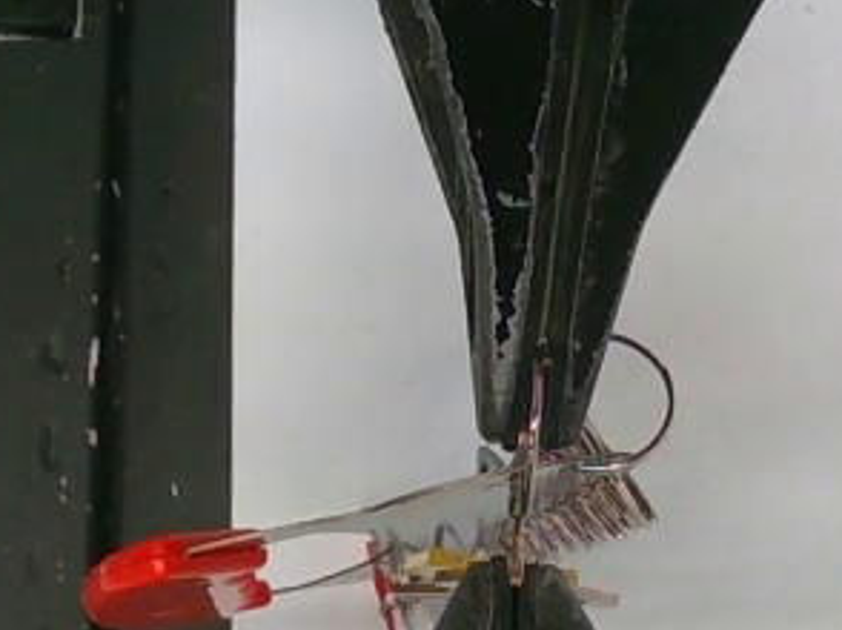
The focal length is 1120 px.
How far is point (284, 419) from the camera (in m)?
0.37
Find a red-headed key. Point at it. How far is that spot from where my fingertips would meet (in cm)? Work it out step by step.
Where the fingertips would meet: pixel (516, 585), depth ≈ 14.9 cm
Red-headed key: pixel (178, 579), depth ≈ 16.4 cm
Forward = object depth - fingertip depth = 16.4 - 14.9 = 1.5 cm
Right of the fingertips ≈ -5.0 cm
Down from the fingertips ≈ 0.1 cm
Total distance = √(forward² + right² + down²) = √(1.5² + (-5.0)² + 0.1²) = 5.2 cm
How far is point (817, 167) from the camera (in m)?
0.42
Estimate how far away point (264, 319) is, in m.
0.37
